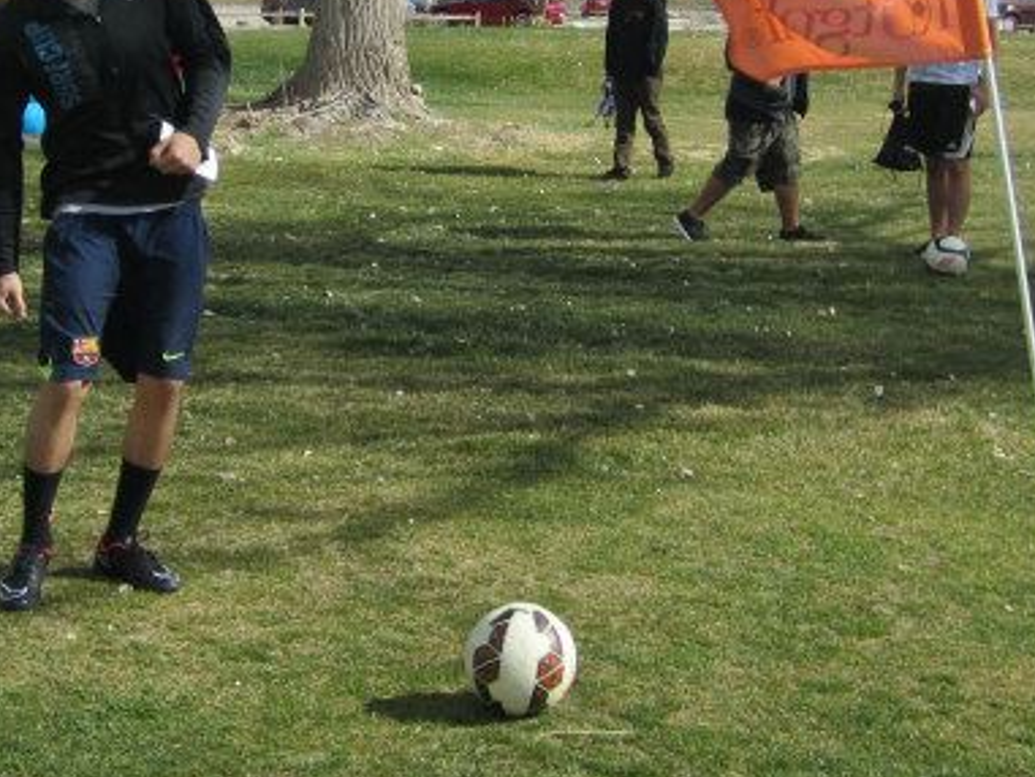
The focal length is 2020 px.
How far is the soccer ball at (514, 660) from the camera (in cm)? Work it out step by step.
Endpoints: (521, 601), (521, 719)
Actual size ~ 29.0 cm
Apparent size = 719 - 601 = 118 px
Depth = focal length * actual size / apparent size = 2020 * 29.0 / 118 = 496.4 cm
